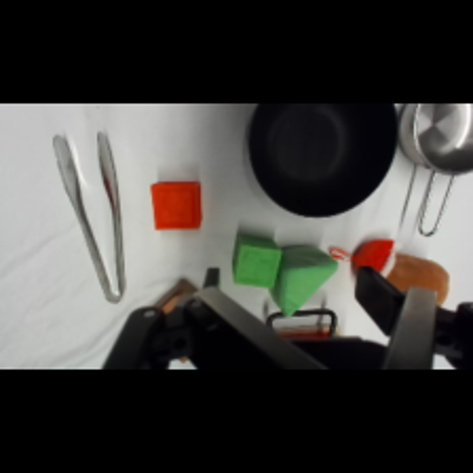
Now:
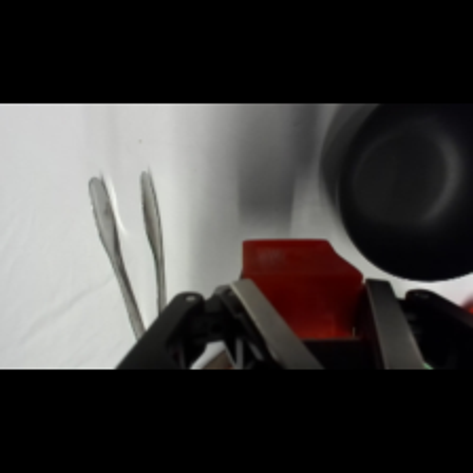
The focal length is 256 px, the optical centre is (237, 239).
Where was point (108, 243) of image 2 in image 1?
[72, 194]
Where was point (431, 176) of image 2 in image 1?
[328, 141]
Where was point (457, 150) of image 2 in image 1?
[344, 122]
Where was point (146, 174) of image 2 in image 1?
[102, 133]
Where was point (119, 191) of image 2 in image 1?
[79, 148]
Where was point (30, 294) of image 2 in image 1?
[1, 239]
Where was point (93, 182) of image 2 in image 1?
[57, 139]
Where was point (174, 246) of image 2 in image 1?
[128, 196]
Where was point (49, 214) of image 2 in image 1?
[17, 167]
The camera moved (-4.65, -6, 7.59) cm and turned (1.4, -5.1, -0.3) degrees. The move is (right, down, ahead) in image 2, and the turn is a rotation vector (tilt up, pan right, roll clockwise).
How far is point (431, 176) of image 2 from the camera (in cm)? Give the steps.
Same point in image 1: (328, 141)
Lens distortion: small
With the camera's turn undone = (328, 141) rotated by (-1.4, 5.1, 0.3) degrees = (354, 145)
Parallax in x = 354 - 431 = -77 px
Pixels from centre = 354 - 237 = 117 px
Depth = (focal length · move right - pixels from centre · move ahead) / parallax = (256 · (-4.65) - 117 · 7.59) / (-77) = (-1190.4 - 888.03) / (-77) = -2078.43 / (-77) = 27.0 cm
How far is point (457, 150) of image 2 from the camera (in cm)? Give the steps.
Same point in image 1: (344, 122)
Lens distortion: small
With the camera's turn undone = (344, 122) rotated by (-1.4, 5.1, 0.3) degrees = (371, 125)
Parallax in x = 371 - 457 = -86 px
Pixels from centre = 371 - 237 = 134 px
Depth = (focal length · move right - pixels from centre · move ahead) / parallax = (256 · (-4.65) - 134 · 7.59) / (-86) = (-1190.4 - 1017.06) / (-86) = -2207.46 / (-86) = 25.7 cm
